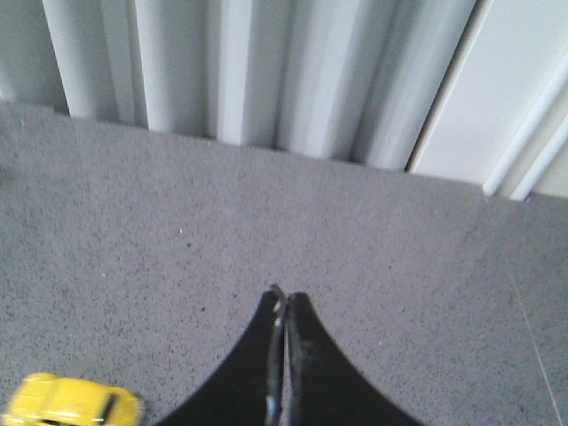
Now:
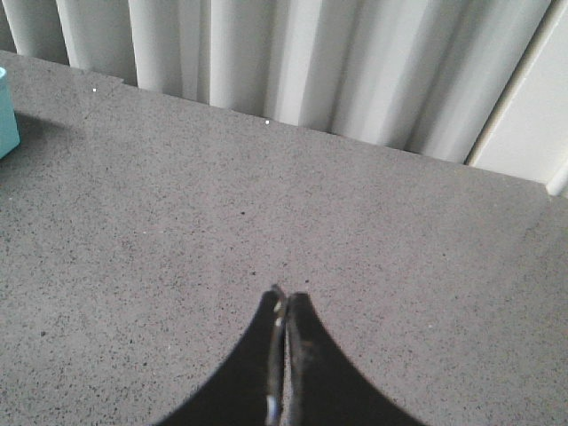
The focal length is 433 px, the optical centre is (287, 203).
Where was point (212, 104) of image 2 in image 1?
[151, 128]
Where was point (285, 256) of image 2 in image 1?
[234, 286]
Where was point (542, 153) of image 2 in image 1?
[476, 157]
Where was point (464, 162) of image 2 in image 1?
[404, 170]
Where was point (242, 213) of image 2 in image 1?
[188, 245]
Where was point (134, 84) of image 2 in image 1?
[65, 112]
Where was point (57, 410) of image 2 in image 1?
out of view
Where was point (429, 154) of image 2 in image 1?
[372, 164]
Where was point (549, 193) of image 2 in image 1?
[485, 193]
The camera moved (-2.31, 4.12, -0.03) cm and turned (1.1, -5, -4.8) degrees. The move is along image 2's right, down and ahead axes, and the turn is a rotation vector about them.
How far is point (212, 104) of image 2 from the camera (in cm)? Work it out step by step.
Match in image 1: (151, 128)
Lens distortion: small
With the camera's turn undone = (151, 128) rotated by (-1.1, 5, 4.8) degrees = (198, 129)
Shift in y = 129 - 104 = 25 px
Pixels from centre = 129 - 203 = -74 px
Depth = (focal length * move down - pixels from centre * move ahead) / shift = (433 * 4.12 - (-74) * (-0.03)) / 25 = (1783.96 - 2.22) / 25 = 1781.74 / 25 = 71.3 cm
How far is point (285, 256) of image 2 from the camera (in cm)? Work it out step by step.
Match in image 1: (234, 286)
Lens distortion: small
With the camera's turn undone = (234, 286) rotated by (-1.1, 5, 4.8) degrees = (265, 291)
Shift in y = 291 - 256 = 35 px
Pixels from centre = 291 - 203 = 88 px
Depth = (focal length * move down - pixels from centre * move ahead) / shift = (433 * 4.12 - 88 * (-0.03)) / 35 = (1783.96 - (-2.64)) / 35 = 1786.6 / 35 = 51.0 cm
